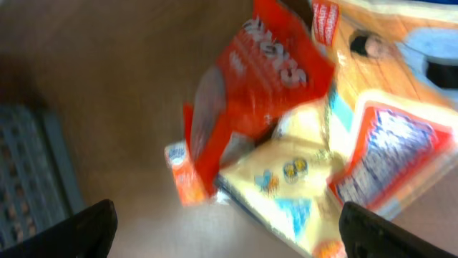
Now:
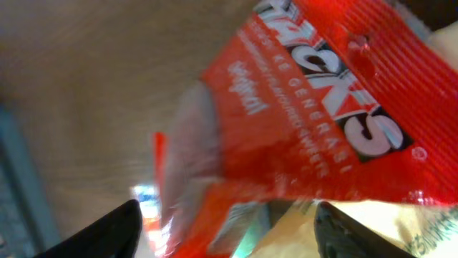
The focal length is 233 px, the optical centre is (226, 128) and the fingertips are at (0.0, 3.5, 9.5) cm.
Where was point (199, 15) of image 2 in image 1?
[203, 36]
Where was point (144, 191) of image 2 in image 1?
[173, 148]
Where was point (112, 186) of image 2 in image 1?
[144, 160]
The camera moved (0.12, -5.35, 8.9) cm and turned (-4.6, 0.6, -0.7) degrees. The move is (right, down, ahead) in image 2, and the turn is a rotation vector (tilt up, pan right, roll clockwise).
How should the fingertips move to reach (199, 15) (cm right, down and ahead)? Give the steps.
Match in image 1: (203, 36)
Lens distortion: small
Corrected for the turn = (203, 36) rotated by (4.6, -0.6, 0.7) degrees = (201, 13)
Parallax in x = 201 - 199 = 2 px, too small to triangulate
Depth by eye ≈ 14.8 cm
Right of the camera = (x - centre x) × depth / focal length = (199 - 226) × 14.8 / 233 = -1.7 cm
Down from the camera = (y - centre y) × depth / focal length = (15 - 128) × 14.8 / 233 = -7.2 cm
From the fingertips = (right, down, depth) - fingertips = (-1.7, -7.2, 14.8) - (0.0, 3.5, 9.5) = (-1.7, -10.7, 5.3) cm
Would the fingertips close on that exact spot? no
